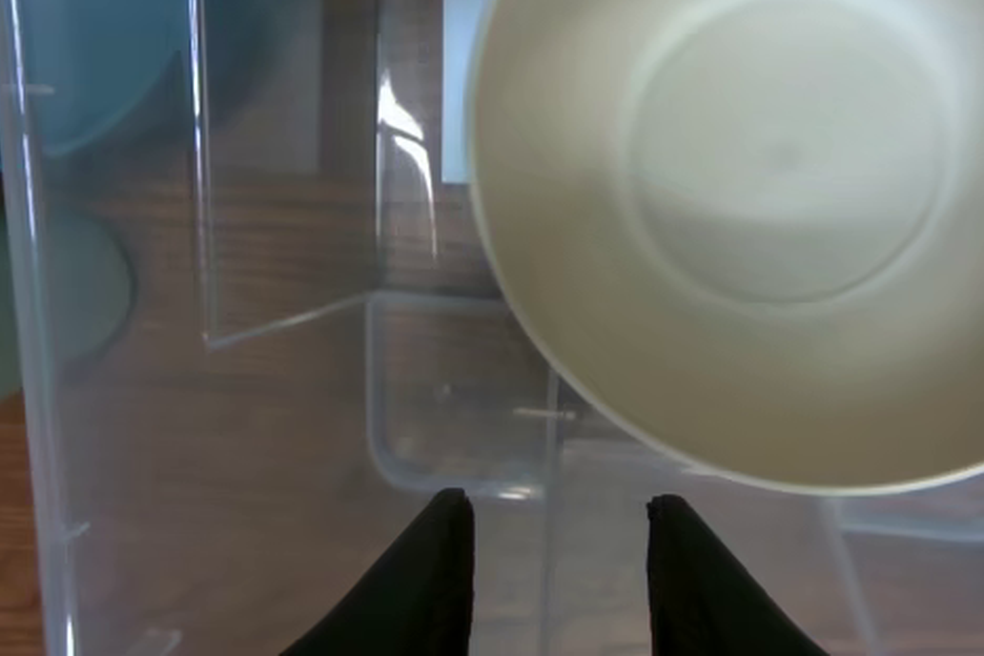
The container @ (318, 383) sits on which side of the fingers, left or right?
left

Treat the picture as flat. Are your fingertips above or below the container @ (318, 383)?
below

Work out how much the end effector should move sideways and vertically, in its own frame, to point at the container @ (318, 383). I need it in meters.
0.09 m left; 0.08 m down

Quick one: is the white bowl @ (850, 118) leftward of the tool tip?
no

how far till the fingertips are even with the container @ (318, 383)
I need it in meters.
0.15 m

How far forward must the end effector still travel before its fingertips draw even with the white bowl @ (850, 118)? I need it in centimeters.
14 cm

